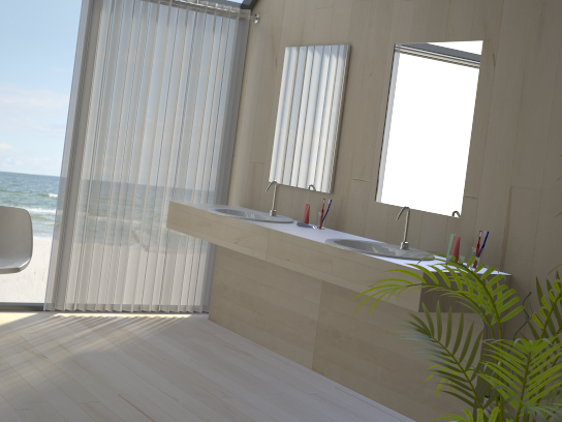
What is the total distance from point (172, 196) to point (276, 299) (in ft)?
3.40

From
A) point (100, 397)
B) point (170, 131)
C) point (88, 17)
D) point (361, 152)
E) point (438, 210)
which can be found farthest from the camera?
point (170, 131)

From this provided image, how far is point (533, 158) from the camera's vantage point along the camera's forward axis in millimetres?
4140

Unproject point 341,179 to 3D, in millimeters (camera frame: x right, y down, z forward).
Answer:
(346, -184, 5290)

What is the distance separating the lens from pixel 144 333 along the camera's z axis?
551 centimetres

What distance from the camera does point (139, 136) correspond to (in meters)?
5.81

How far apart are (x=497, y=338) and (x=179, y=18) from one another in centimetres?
297

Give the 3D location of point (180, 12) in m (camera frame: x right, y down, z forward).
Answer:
(-0.66, -1.29, 5.89)

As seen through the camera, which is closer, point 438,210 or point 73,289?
point 438,210

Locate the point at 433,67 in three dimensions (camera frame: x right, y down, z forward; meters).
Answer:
(0.78, -0.74, 4.71)

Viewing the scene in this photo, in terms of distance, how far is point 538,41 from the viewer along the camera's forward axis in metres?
4.15

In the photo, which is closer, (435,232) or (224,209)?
(435,232)

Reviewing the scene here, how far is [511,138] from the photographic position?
425 centimetres

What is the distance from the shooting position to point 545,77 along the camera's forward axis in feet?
13.5

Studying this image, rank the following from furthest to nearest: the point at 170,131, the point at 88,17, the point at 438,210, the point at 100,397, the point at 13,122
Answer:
the point at 13,122 → the point at 170,131 → the point at 88,17 → the point at 438,210 → the point at 100,397

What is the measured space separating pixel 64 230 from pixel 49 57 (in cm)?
1041

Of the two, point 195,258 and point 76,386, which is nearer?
point 76,386

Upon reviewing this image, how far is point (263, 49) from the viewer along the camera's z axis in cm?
607

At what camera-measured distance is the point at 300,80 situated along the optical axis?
5.66 m

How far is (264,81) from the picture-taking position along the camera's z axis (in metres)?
6.04

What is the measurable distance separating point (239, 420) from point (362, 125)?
1871mm

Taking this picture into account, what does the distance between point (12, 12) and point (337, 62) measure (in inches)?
439

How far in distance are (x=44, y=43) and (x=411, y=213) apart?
39.0 ft
